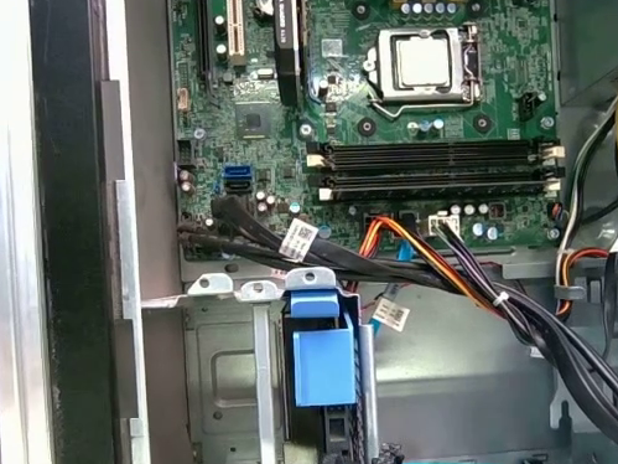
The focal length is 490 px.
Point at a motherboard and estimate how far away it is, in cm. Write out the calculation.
Location: (338, 104)
Edge pixels: (176, 115), (555, 115)
Span in the image = 555 - 176 = 379 px
Physical span ≈ 24.6 cm
Depth = focal length * physical span / span in the image = 490 * 24.6 / 379 = 31.8 cm
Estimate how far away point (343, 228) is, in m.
0.311
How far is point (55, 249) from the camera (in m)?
0.148
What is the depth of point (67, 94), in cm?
14.8
